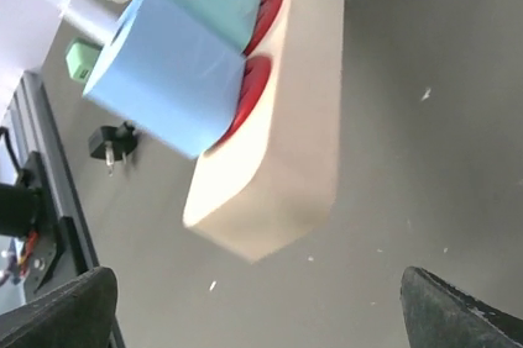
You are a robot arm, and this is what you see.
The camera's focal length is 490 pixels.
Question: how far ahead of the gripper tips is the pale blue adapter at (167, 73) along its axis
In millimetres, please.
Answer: 48

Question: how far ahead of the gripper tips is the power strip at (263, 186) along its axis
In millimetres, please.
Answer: 14

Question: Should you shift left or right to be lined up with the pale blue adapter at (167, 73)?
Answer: left

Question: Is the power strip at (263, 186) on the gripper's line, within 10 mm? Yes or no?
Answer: No

